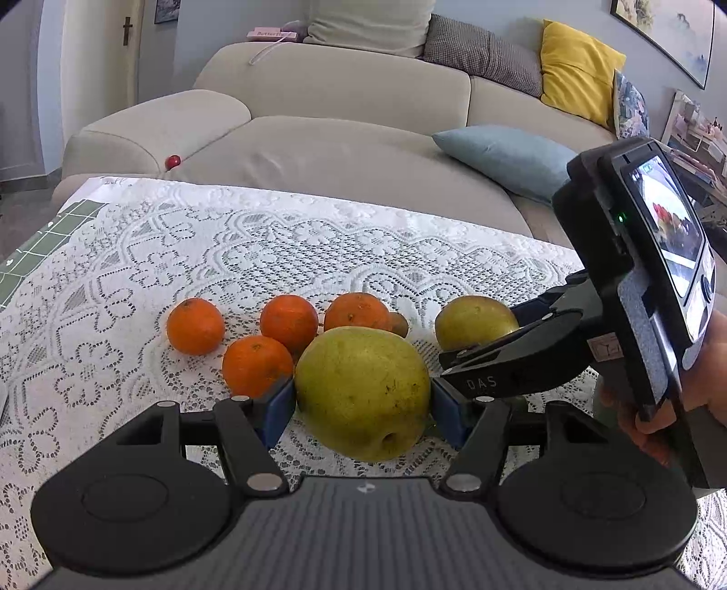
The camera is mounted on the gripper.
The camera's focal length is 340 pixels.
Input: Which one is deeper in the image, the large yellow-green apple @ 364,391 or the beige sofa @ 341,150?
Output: The beige sofa.
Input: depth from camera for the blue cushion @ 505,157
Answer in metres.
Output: Approx. 0.647 metres.
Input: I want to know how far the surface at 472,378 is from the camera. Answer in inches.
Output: Approx. 6.3 inches.
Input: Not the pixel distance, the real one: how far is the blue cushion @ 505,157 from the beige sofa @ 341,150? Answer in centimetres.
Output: Approx. 35.4 centimetres.
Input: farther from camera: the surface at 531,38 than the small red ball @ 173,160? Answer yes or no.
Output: Yes.
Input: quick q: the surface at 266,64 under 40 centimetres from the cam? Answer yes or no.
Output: No.
